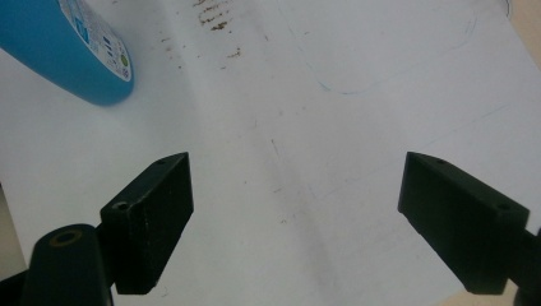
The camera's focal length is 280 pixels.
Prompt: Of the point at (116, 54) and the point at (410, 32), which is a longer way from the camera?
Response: the point at (410, 32)

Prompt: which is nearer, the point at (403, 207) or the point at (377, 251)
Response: the point at (403, 207)

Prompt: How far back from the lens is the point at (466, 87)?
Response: 26.2 cm

